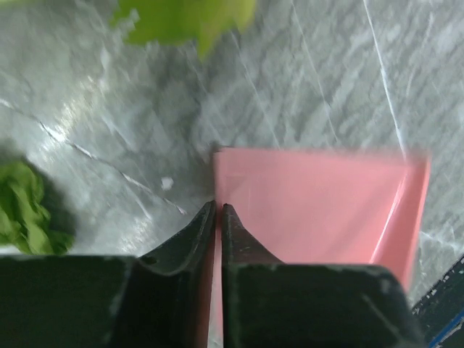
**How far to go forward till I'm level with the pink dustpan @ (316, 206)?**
21 millimeters.

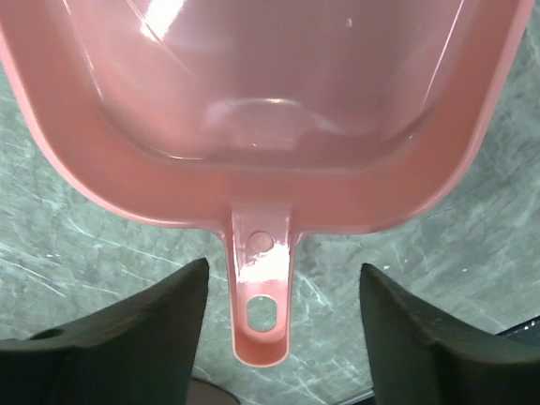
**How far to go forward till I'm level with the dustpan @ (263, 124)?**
38 millimeters.

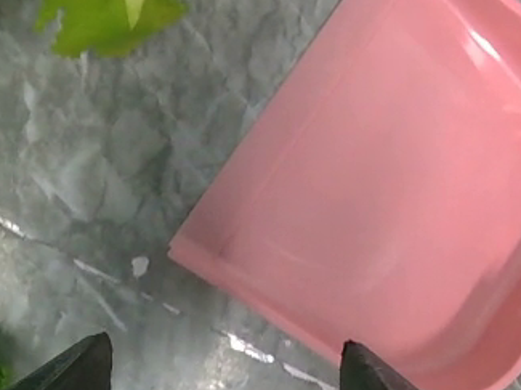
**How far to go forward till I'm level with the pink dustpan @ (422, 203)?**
95 millimeters.

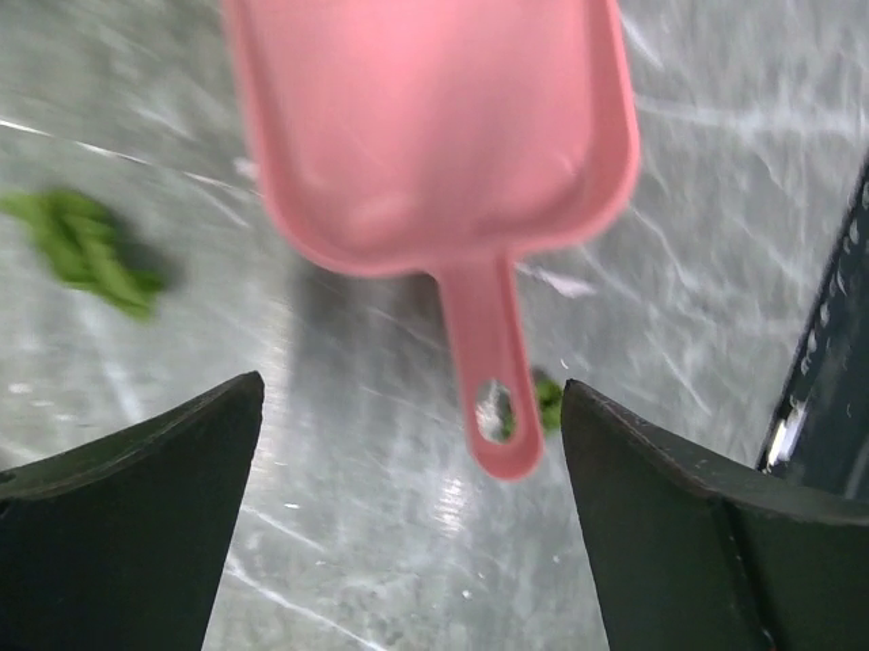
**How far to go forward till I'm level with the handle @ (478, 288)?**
59 millimeters.

